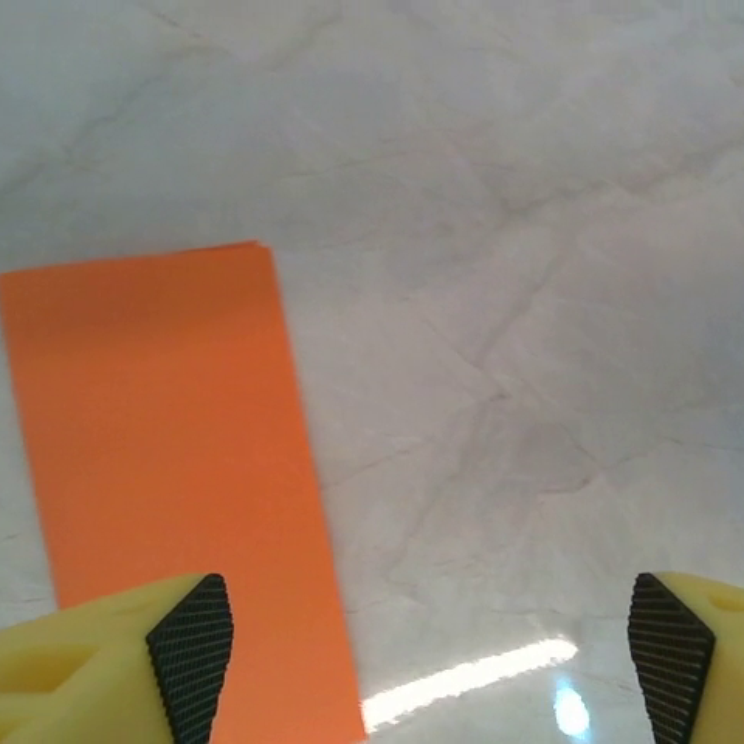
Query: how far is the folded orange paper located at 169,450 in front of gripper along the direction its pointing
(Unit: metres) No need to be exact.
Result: Estimated 0.12 m.
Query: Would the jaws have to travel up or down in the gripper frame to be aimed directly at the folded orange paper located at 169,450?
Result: Shift down.
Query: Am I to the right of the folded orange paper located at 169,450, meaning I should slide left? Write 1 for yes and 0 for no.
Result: 1
